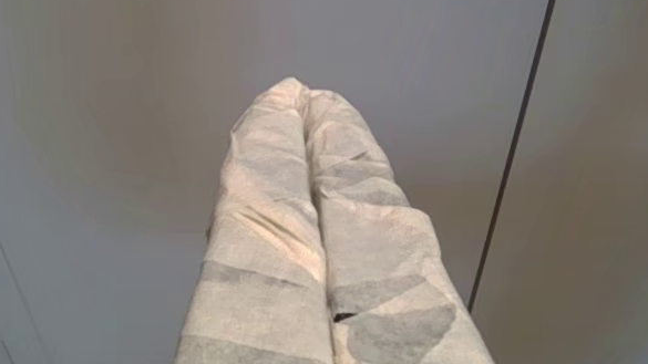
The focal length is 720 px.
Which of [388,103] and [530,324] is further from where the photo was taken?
[530,324]

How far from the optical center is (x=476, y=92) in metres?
0.499

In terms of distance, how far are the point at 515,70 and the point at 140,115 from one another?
0.265m

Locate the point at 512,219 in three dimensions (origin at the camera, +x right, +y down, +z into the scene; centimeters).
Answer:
(14.3, 2.9, 57.8)

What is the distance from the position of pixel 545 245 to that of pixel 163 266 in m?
0.322

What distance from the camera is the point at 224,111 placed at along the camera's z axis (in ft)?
1.691

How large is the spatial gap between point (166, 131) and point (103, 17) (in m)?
0.102

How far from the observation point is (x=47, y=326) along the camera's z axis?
0.712 meters

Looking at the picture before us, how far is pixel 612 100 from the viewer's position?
0.500 metres

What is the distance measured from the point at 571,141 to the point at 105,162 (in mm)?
346

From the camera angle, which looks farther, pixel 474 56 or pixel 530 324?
pixel 530 324

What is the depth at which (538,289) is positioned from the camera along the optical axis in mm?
630

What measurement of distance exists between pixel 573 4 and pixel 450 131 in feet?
0.385

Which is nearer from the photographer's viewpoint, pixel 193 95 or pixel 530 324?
pixel 193 95

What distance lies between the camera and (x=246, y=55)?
0.484 meters

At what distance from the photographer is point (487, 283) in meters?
0.630

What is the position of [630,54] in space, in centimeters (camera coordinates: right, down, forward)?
(19.2, -8.1, 47.6)

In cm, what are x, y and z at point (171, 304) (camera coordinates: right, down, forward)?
(-14.5, 11.6, 67.0)

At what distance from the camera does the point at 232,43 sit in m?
0.478

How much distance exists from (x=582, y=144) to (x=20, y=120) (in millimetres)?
413

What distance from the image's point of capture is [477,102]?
50.5cm
